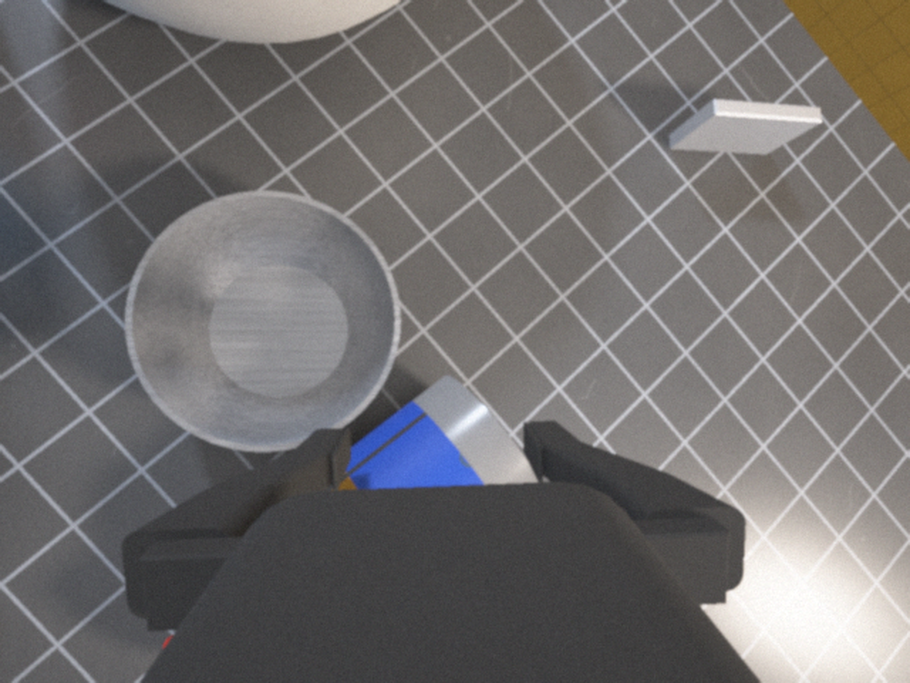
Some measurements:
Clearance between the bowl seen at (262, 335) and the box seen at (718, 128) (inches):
5.8
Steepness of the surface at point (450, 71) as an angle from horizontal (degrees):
0
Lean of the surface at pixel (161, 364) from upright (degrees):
20
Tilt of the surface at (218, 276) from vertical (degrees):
42
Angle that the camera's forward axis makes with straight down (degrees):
13
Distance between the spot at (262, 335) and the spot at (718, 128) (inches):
8.1
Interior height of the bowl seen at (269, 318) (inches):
1.2
